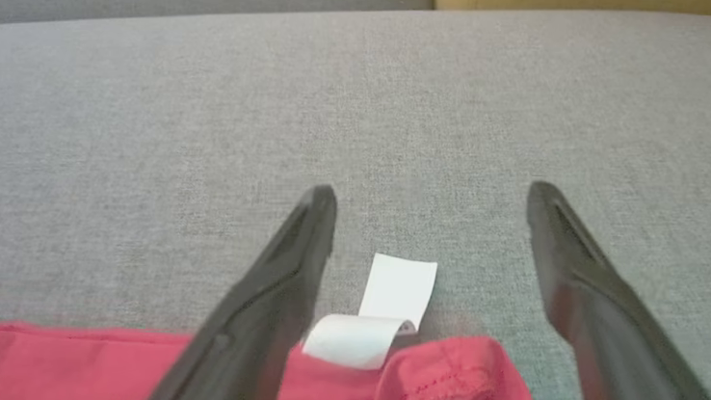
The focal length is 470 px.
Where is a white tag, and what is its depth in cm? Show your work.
Location: (385, 311)
Edges: (335, 363), (422, 262)
Apparent span = sqrt((422 - 335)^2 + (363 - 262)^2) = 133 px
Actual span: about 4.9 cm
Depth = focal length * actual span / apparent span = 470 * 4.9 / 133 = 17.3 cm
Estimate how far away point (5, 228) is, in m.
0.186
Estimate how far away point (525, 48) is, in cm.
29.8
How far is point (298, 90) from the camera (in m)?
0.253
